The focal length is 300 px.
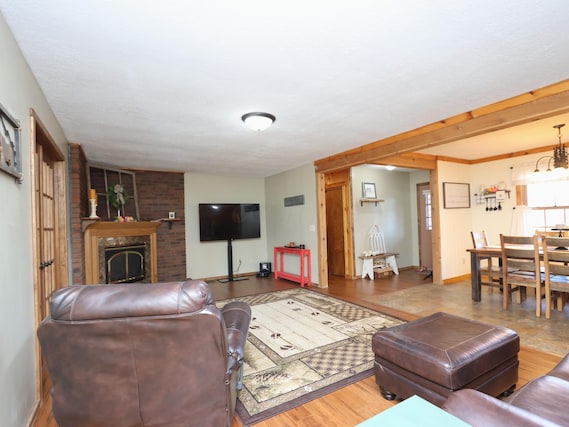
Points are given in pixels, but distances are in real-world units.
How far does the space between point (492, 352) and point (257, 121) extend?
260cm

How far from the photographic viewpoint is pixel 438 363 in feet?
5.39

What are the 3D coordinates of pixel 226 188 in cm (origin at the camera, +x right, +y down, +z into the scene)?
(-129, -56, 677)

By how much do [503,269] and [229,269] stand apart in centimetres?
474

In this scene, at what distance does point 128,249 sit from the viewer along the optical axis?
16.6ft

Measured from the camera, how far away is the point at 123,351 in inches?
53.5

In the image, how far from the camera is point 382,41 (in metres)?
1.81

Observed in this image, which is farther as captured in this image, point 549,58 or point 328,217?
point 328,217

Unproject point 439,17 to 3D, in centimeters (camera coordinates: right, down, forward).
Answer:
(84, -107, 160)

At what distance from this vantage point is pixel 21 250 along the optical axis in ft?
6.13

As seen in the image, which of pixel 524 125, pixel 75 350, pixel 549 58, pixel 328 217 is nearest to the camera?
pixel 75 350

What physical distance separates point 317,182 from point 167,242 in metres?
3.22

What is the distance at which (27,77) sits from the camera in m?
2.06

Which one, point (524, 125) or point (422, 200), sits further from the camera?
point (422, 200)

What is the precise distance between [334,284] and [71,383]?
4673 millimetres

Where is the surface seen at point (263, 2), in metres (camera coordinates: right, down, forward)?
(-0.10, -1.04, 1.48)

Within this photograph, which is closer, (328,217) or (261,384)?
(261,384)

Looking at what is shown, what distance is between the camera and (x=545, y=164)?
15.8 feet

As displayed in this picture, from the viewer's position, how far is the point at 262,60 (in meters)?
2.01

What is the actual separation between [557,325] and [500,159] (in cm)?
341

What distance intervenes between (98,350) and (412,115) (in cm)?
322

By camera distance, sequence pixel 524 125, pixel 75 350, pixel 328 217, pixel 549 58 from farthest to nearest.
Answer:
pixel 328 217
pixel 524 125
pixel 549 58
pixel 75 350

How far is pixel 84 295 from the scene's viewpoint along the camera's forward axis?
1349 millimetres
